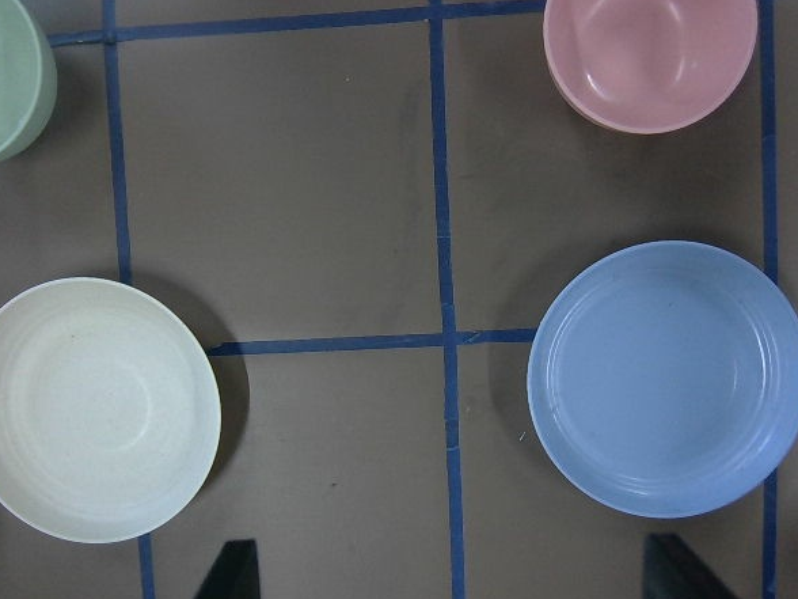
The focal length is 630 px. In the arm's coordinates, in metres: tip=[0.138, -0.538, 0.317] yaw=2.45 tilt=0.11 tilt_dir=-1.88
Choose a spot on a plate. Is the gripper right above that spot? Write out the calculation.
Plate: pixel (671, 364)
Where the gripper would land: (435, 393)
Gap right in the picture ≈ 0.177 m
Gap up in the picture ≈ 0.020 m
Picture right, in the arm's axes = (cos(yaw), sin(yaw)) = (cos(2.45), sin(2.45)) = (-0.770, 0.638)
Picture up, in the arm's axes = (-sin(yaw), cos(yaw)) = (-0.638, -0.770)
Move = gap right × picture right + gap up × picture up = 0.177 × (-0.770, 0.638) + 0.020 × (-0.638, -0.770) = (-0.149, 0.098) m
Target = tip + move = (0.138, -0.538) + (-0.149, 0.098) = (-0.011, -0.440) m
Distance to move = √((-0.149)² + 0.098²) = 0.178 m
Lined up (within 0.02 m)? 0.178 ≥ 0.02, so no
